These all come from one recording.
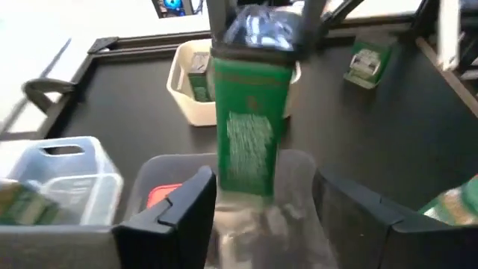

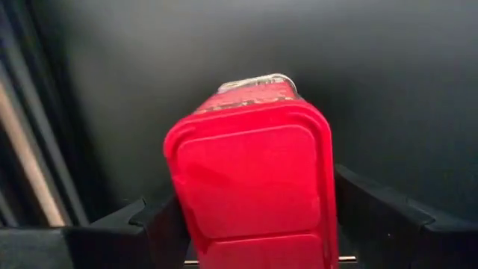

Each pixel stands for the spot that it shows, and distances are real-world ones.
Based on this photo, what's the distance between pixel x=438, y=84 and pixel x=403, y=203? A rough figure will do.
4 in.
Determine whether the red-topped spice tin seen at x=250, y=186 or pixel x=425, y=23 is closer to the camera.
The red-topped spice tin seen at x=250, y=186.
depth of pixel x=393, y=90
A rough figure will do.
6 in.
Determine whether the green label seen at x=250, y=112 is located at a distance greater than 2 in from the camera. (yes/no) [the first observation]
Yes.
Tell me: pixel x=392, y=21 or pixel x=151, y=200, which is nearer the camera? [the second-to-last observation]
Pixel x=151, y=200.
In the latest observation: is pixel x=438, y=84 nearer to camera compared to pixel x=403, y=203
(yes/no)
No.
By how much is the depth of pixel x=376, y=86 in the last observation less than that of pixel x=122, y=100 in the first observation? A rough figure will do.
13 in.
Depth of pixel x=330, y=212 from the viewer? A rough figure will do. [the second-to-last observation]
3 in.
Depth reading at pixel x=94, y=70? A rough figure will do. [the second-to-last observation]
22 in.
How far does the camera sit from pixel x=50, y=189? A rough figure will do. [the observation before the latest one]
14 in.
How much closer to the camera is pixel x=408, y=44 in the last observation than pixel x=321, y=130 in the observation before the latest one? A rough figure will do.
11 in.
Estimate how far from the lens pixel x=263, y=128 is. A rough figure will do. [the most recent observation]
3 in.
